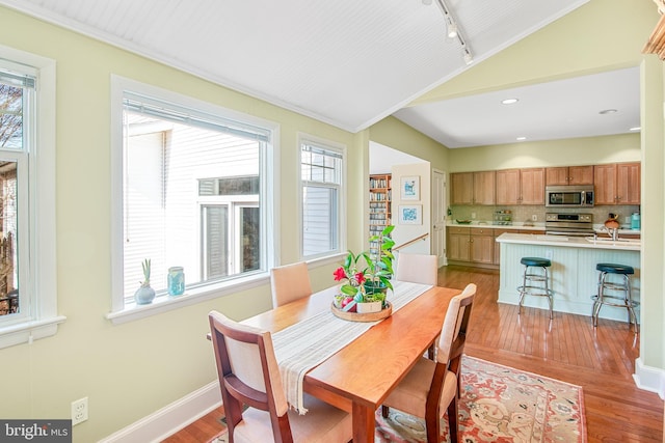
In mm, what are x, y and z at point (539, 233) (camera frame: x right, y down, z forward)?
(4111, 247, 6340)

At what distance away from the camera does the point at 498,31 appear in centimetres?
261

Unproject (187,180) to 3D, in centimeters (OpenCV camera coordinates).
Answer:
(-107, -31, 235)

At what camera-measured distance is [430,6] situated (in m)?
2.17

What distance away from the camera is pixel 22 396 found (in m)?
1.45

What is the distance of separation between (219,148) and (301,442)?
210cm

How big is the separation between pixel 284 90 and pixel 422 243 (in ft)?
14.7

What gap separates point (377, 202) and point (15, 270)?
22.3 ft

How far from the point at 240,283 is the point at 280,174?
0.99m

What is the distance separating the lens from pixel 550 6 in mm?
2479

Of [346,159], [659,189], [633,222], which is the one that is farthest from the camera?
[633,222]

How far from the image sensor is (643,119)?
2414mm

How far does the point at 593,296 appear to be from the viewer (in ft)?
12.6

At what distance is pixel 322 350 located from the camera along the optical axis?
1.43 m

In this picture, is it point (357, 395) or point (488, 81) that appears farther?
point (488, 81)

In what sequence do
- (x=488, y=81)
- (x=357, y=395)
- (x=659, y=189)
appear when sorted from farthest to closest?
(x=488, y=81)
(x=659, y=189)
(x=357, y=395)

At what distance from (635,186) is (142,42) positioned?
747cm

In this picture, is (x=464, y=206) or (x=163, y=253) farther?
(x=464, y=206)

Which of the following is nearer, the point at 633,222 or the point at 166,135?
the point at 166,135

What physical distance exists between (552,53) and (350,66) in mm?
1724

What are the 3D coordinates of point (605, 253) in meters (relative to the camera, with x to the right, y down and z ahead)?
(3.27, 0.39, 3.84)

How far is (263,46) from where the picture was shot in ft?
6.81

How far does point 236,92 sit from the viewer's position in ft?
7.89
